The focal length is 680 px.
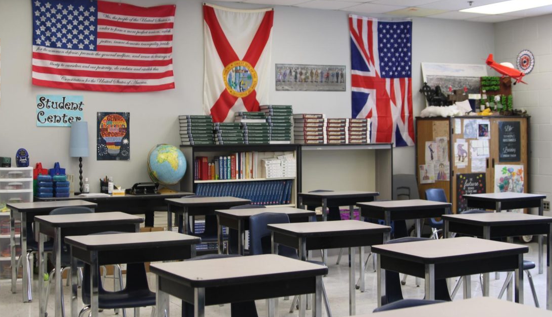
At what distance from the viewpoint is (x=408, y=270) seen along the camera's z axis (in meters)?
3.74

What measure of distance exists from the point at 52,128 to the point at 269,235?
3.17 metres

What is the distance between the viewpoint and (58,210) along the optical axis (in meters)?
5.51

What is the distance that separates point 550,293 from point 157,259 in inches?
128

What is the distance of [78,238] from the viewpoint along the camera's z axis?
4.21m

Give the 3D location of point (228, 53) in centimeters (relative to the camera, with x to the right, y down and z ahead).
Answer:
(-56, -125, 808)

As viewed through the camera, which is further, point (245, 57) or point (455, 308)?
point (245, 57)

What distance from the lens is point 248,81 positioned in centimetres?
819

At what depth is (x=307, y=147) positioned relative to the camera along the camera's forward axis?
8.22 m

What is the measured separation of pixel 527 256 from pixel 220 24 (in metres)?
4.59

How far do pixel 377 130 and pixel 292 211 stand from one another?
361cm

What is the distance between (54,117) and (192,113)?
60.3 inches

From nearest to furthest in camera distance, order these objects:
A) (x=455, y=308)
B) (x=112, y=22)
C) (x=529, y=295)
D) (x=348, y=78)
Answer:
(x=455, y=308) → (x=529, y=295) → (x=112, y=22) → (x=348, y=78)

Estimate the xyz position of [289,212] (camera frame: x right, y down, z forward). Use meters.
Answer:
(0.11, 0.45, 5.73)

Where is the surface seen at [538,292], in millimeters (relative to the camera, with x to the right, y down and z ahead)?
(2402, 1226, 6254)

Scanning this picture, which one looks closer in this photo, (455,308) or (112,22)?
(455,308)

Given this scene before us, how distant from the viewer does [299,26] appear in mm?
8548

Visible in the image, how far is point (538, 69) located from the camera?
30.7ft

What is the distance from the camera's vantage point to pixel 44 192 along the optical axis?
6.77m

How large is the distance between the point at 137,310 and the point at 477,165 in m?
5.45

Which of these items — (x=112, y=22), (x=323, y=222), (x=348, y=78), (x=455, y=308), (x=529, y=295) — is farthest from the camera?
(x=348, y=78)

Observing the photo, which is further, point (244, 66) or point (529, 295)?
point (244, 66)

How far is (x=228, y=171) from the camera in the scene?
7.78m
